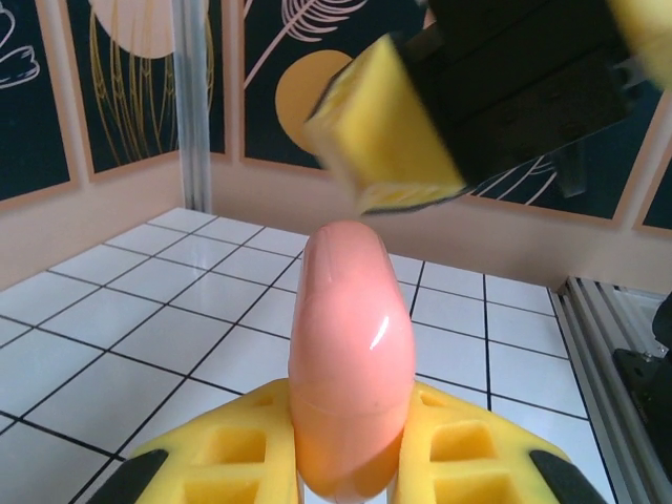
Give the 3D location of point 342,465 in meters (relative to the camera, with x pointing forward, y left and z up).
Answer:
(0.068, -0.001, -0.035)

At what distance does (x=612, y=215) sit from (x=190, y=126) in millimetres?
761

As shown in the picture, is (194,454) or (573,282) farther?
(573,282)

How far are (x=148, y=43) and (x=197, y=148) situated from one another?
0.200m

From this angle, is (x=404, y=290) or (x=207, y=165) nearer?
(x=404, y=290)

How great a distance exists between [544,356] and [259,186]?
1.912 feet

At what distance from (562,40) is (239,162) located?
0.752m

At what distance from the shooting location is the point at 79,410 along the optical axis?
0.372 meters

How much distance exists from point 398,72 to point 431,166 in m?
0.033

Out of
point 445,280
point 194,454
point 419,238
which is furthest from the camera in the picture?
point 419,238

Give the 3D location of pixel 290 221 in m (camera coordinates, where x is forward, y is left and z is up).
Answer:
(0.838, 0.088, 0.067)

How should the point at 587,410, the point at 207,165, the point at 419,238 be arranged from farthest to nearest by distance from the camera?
the point at 207,165, the point at 419,238, the point at 587,410

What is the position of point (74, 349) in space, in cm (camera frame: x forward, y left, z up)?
(44.2, 28.0, -10.2)

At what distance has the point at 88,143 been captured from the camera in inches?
23.79

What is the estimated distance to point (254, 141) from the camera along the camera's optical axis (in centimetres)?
80.0

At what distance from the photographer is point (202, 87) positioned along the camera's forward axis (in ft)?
2.535

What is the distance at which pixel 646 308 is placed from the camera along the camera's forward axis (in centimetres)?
64.3

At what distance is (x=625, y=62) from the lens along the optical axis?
0.412 feet

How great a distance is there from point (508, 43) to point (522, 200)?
2.022ft

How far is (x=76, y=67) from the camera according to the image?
1.835ft

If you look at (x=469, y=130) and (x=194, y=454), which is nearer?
(x=194, y=454)

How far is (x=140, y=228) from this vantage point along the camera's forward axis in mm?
730

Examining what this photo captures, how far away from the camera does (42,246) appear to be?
0.567 m
